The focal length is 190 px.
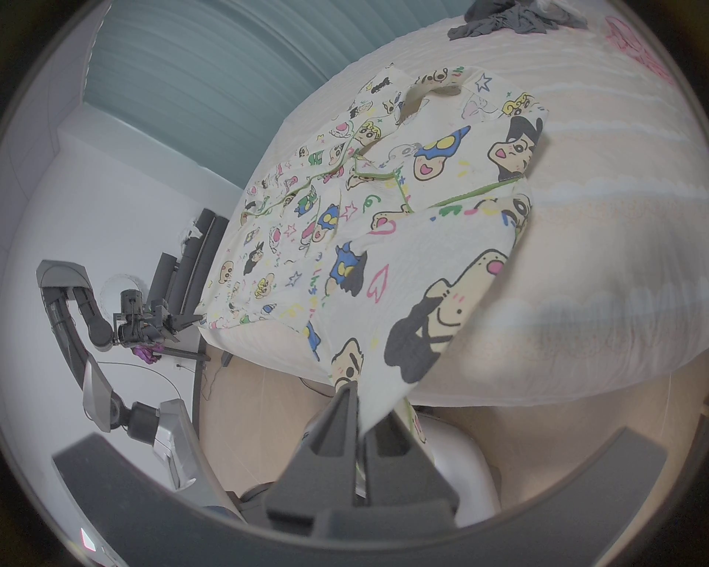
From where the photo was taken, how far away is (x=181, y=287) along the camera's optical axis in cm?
147.9

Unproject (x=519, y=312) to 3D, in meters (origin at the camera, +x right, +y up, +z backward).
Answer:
(0.090, -0.016, -0.084)

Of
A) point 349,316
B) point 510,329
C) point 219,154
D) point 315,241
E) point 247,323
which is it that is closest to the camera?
point 510,329

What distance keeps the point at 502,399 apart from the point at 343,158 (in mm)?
297

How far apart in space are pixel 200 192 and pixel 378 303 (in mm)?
2522

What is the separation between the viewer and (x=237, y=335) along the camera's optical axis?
11.76 inches

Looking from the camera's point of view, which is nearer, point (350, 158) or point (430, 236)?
point (430, 236)

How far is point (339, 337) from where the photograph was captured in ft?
0.411

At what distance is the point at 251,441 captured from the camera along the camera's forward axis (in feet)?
2.625

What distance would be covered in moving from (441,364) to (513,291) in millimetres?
62

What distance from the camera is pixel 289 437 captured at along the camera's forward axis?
0.670m

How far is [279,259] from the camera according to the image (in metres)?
0.254

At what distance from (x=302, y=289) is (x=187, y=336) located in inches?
93.84

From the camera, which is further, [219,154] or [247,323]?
[219,154]

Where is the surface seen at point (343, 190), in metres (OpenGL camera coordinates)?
(-0.013, 0.107, -0.206)

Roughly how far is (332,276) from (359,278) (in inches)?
1.70

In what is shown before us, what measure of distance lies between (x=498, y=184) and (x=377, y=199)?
0.096m

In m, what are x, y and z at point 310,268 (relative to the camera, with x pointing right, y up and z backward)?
(-0.047, 0.016, -0.196)

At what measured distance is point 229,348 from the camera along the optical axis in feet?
1.261

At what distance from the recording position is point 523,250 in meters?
0.086

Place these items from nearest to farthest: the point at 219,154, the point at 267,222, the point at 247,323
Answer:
the point at 247,323 → the point at 267,222 → the point at 219,154

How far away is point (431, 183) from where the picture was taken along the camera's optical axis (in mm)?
127

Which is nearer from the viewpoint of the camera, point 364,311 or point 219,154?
point 364,311
